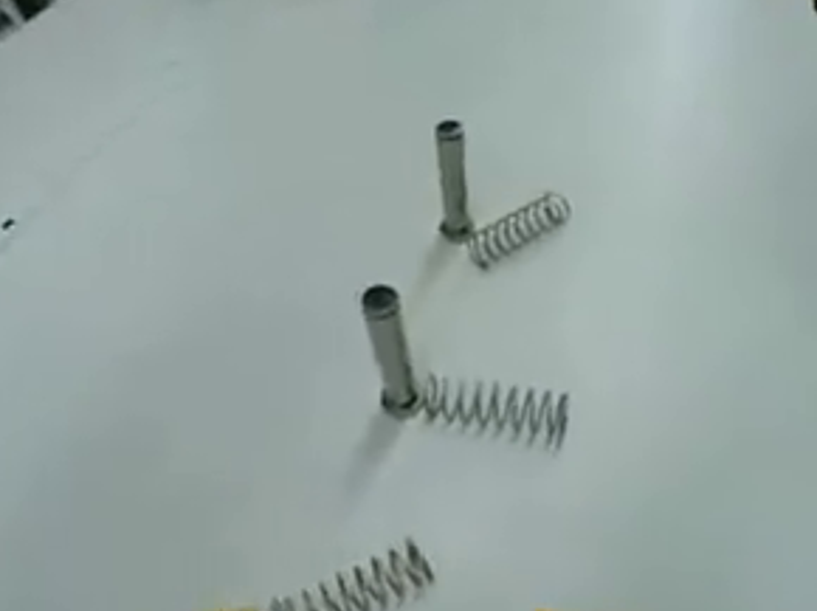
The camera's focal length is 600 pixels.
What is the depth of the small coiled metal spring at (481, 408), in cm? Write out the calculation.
Physical size ≈ 5.3 cm
Opposite edges: (424, 400), (567, 421)
Apparent size = √((567 - 424)² + (421 - 400)²) = 145 px
Distance from the camera = focal length × physical size / apparent size = 600 × 5.3 / 145 = 21.9 cm
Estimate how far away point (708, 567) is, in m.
0.170
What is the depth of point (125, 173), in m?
0.359
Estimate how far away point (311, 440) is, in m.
0.219
